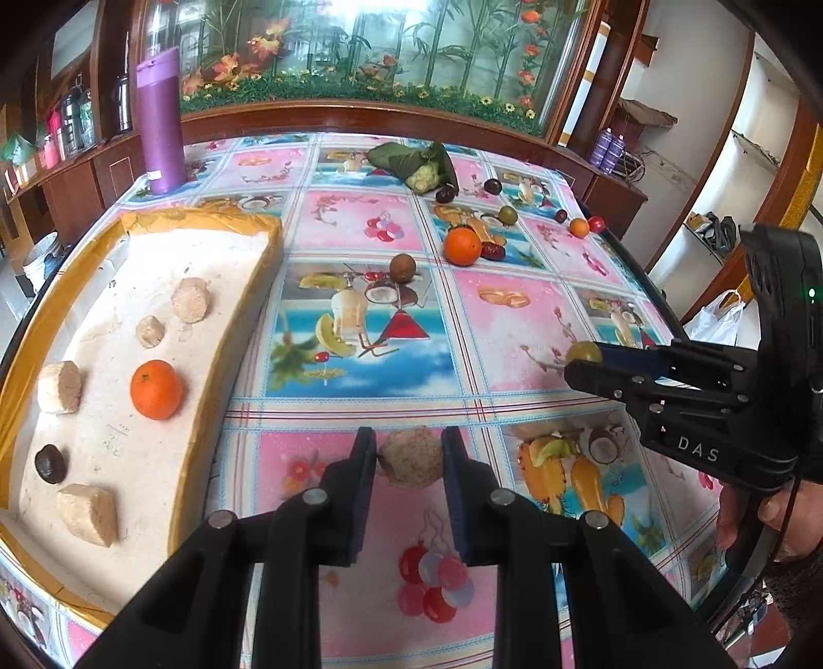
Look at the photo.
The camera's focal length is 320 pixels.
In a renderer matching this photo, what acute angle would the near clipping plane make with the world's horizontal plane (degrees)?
42°
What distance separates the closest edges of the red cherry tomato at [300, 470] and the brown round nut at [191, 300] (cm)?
12.3 centimetres
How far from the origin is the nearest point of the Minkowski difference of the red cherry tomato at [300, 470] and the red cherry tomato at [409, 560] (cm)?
6.4 centimetres
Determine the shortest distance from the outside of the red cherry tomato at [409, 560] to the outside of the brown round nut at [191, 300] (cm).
19.7 centimetres
